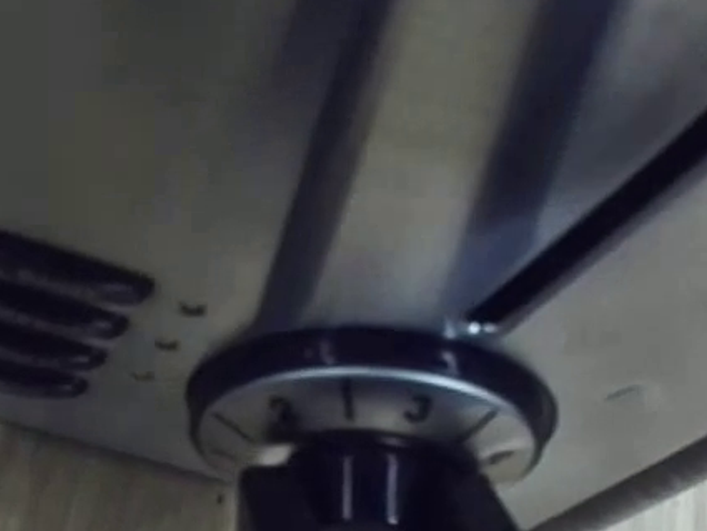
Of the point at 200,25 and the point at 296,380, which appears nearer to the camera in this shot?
the point at 200,25

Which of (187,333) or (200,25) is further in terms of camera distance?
(187,333)

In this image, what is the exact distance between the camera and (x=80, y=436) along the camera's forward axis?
187 mm

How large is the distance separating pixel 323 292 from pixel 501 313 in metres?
0.021

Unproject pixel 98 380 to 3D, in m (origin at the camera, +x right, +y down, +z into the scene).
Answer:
(-0.036, 0.016, 0.169)

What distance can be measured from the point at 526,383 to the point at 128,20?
73 millimetres

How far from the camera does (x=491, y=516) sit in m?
0.155

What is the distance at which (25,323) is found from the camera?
0.154m

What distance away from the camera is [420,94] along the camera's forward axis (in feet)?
0.384

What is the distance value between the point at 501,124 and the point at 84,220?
48 mm

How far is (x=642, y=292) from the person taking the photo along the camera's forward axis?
0.144 m

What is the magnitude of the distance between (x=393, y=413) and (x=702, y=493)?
12.3 cm

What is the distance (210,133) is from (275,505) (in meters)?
0.053

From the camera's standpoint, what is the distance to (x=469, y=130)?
0.121 m

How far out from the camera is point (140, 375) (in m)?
0.167

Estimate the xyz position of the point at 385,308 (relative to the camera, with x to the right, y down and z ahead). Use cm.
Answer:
(0.3, 0.5, 14.9)

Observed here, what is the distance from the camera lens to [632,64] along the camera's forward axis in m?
0.113

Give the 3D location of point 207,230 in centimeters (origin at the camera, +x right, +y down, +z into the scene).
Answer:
(-1.7, -0.4, 13.8)

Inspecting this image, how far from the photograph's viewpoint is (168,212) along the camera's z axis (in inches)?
5.33
